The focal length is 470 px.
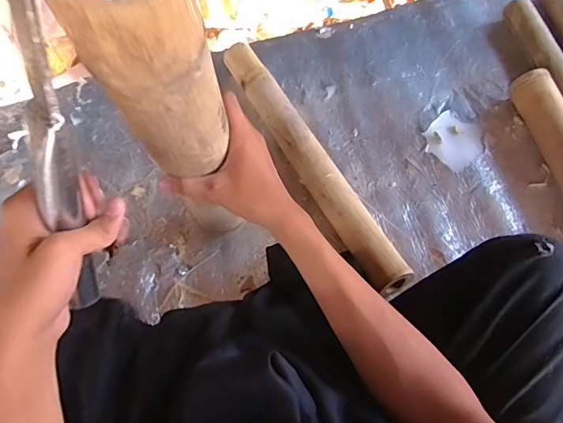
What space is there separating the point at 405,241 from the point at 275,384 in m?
0.374

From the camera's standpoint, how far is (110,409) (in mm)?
501

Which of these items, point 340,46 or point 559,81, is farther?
point 340,46

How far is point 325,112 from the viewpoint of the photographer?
83.4 cm

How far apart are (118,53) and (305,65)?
2.063ft

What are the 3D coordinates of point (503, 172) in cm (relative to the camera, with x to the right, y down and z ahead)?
(36.3, -6.3, 72.7)

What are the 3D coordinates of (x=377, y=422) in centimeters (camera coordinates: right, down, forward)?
(9.2, 20.1, 44.6)

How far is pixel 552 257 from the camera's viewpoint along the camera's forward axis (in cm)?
46.4

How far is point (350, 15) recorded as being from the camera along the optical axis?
163.4cm

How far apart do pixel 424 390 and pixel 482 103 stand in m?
0.557

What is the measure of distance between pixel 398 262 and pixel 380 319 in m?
0.199

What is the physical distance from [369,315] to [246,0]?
1.364 metres

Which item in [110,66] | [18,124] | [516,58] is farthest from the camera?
[18,124]

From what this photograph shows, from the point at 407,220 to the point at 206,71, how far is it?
0.457m

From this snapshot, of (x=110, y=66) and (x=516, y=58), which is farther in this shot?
(x=516, y=58)

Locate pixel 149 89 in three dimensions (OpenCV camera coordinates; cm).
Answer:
(-9.2, -8.7, 34.1)

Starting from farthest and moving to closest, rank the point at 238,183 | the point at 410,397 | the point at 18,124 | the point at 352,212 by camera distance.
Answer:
the point at 18,124 → the point at 352,212 → the point at 238,183 → the point at 410,397

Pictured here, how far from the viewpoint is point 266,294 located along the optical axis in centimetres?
63.6

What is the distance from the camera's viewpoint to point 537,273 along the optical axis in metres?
0.460

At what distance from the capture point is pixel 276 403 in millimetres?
417

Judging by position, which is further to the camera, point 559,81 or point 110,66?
point 559,81

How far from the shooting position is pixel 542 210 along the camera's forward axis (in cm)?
68.7

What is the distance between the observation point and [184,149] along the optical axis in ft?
1.469
